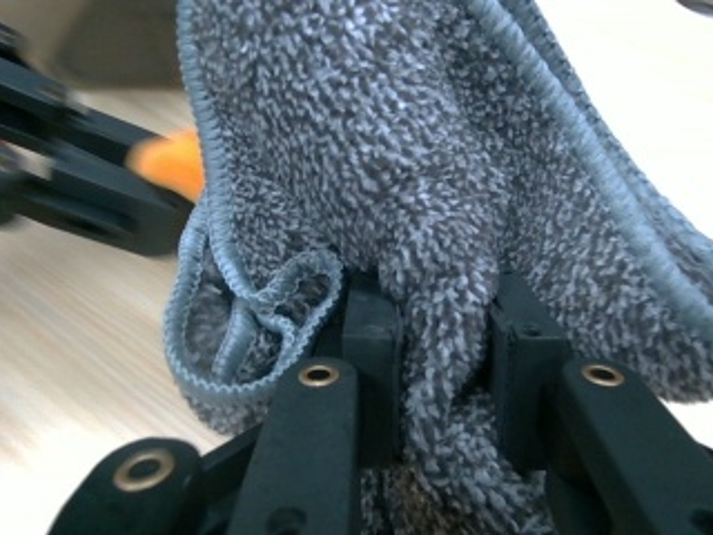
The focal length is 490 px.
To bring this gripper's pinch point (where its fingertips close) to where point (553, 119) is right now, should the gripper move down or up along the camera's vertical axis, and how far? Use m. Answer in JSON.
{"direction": "up", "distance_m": 0.036}

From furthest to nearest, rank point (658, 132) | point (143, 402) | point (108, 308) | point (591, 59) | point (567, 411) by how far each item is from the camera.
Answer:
point (591, 59) > point (658, 132) > point (108, 308) > point (143, 402) > point (567, 411)

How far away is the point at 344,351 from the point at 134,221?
9.0 cm

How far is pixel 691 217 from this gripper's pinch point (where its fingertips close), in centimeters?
16.8

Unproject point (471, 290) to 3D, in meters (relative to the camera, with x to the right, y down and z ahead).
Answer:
(0.019, 0.004, 0.079)

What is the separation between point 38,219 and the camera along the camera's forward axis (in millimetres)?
131

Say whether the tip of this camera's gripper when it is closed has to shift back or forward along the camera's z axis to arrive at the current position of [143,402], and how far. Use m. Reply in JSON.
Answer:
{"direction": "forward", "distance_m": 0.073}

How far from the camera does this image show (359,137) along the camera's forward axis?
0.084m

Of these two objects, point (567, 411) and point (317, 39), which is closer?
point (567, 411)

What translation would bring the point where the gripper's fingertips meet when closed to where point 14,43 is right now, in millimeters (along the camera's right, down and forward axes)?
(-112, -70, 31)

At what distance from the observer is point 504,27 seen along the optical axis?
0.090 m

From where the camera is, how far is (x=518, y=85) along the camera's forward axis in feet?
0.305

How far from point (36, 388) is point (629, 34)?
13.85 inches

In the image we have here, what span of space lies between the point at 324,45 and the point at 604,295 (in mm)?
69

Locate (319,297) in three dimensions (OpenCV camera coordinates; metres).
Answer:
(-0.007, 0.006, 0.091)

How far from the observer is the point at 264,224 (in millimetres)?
93

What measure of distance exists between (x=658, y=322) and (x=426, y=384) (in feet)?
0.146

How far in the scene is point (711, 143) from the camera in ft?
0.751

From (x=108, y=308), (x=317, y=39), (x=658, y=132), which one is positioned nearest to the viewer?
(x=317, y=39)

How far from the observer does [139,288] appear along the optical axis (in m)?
0.212

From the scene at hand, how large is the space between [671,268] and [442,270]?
0.043 m

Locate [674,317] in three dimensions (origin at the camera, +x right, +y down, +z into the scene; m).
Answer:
(0.057, 0.009, 0.083)

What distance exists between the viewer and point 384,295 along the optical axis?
0.085 metres

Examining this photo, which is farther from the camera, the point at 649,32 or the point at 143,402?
the point at 649,32

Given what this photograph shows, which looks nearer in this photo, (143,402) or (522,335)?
(522,335)

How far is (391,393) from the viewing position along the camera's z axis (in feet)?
0.242
